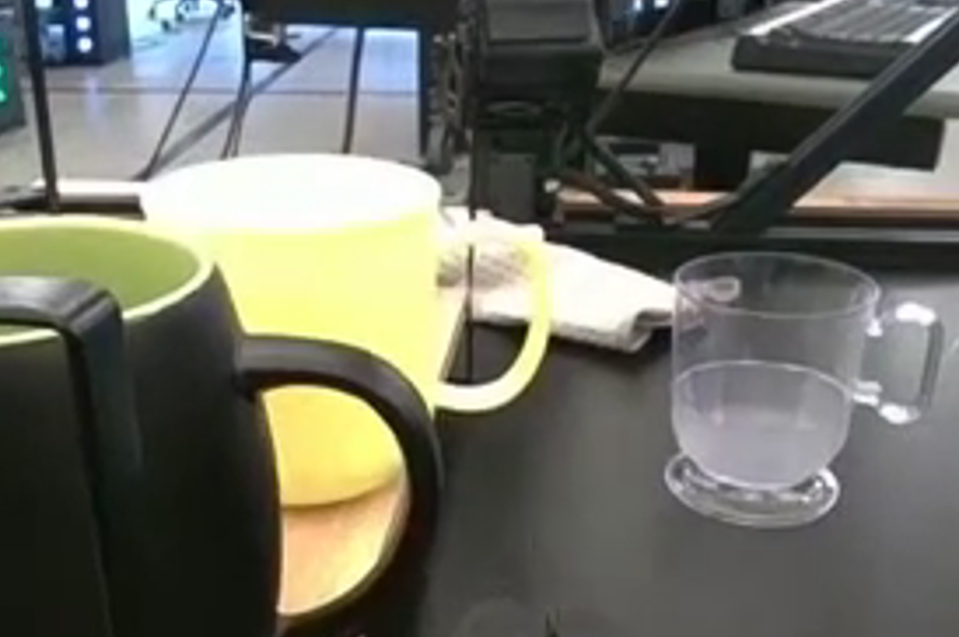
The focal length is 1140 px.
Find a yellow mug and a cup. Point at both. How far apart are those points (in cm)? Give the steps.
Yellow mug: at (313, 225), depth ~ 32.6 cm
Cup: at (782, 323), depth ~ 40.5 cm
Offset in the image plane ~ 16.0 cm
Depth offset = 40.5 - 32.6 = 7.9 cm
Straight-line distance = sqrt(offset in the image plane**2 + depth offset**2) = sqrt(16.0**2 + 7.9**2) = 17.8 cm
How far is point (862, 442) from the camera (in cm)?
50.1
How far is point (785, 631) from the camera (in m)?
0.378
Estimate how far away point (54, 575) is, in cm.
20.7
